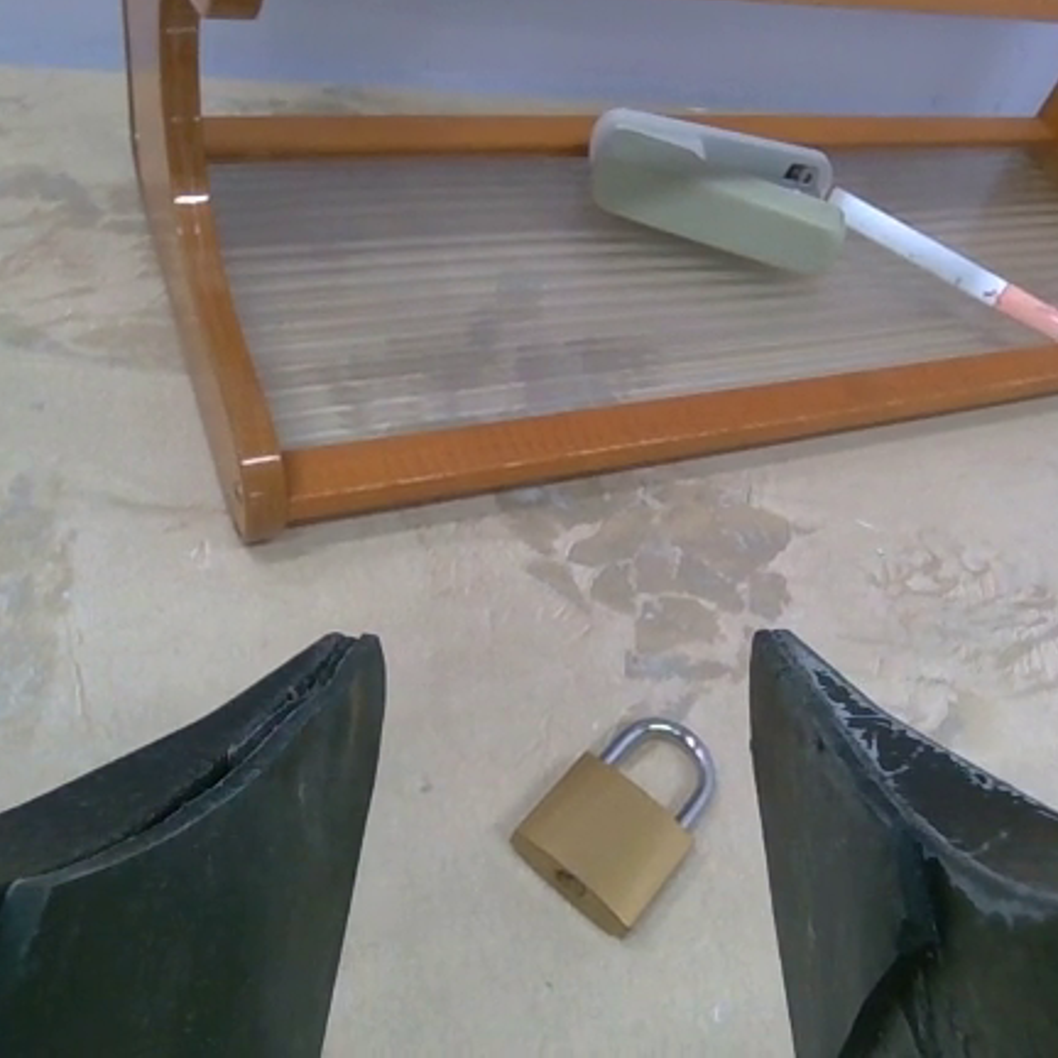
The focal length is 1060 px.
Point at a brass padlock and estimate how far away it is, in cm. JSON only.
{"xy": [598, 838], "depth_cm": 26.2}
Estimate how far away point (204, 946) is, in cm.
8.4
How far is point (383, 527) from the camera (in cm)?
32.3
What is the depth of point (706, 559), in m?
0.349
